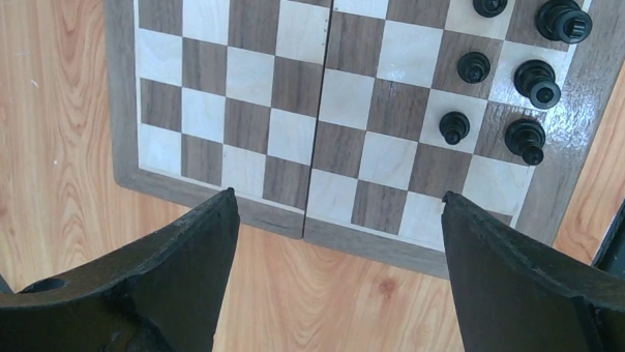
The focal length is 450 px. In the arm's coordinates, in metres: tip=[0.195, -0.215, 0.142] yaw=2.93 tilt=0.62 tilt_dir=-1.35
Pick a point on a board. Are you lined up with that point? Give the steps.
Board: pixel (307, 24)
Spot straight below the gripper: (396, 118)
Offset right in the picture: about -0.050 m
Offset up in the picture: about 0.049 m
Picture right, in the arm's axes = (cos(yaw), sin(yaw)) = (cos(2.93), sin(2.93)) = (-0.978, 0.210)
Picture up, in the arm's axes = (-sin(yaw), cos(yaw)) = (-0.210, -0.978)
Move = offset right * picture right + offset up * picture up = -0.050 * (-0.978, 0.210) + 0.049 * (-0.210, -0.978) = (0.039, -0.058) m
Goal = tip + move = (0.195, -0.215) + (0.039, -0.058) = (0.234, -0.273) m
Distance to move = sqrt(0.039^2 + (-0.058)^2) = 0.070 m
Lined up (within 0.02 m)? 0.070 >= 0.02, so no
